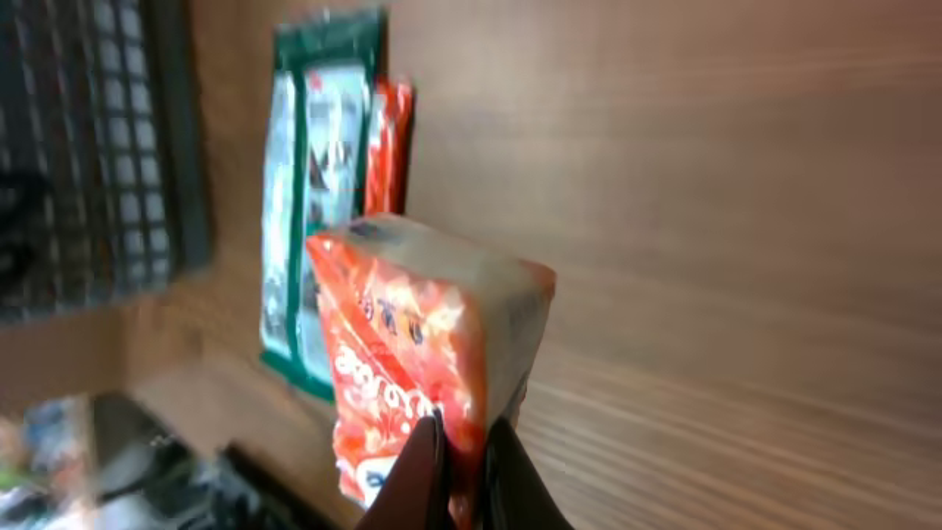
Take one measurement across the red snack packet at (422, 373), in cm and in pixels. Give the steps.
Physical size: about 4.5 cm
Edge pixels: (325, 343), (519, 404)
Apparent size = sqrt((519 - 325)^2 + (404 - 343)^2) = 203 px
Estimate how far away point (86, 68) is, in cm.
43.3
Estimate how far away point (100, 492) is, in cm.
193.5
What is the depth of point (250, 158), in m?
0.447
